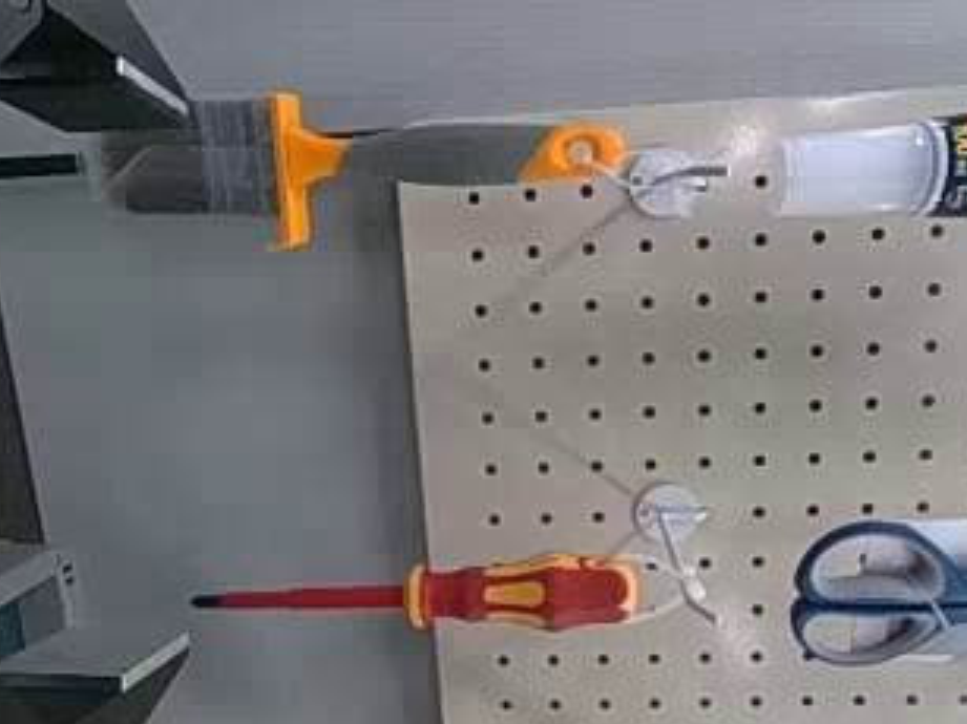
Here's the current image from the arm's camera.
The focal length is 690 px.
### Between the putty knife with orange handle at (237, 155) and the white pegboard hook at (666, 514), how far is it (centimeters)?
27 cm

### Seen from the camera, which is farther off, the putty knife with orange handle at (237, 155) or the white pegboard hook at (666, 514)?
the white pegboard hook

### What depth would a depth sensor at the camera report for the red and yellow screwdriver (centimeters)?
29 cm

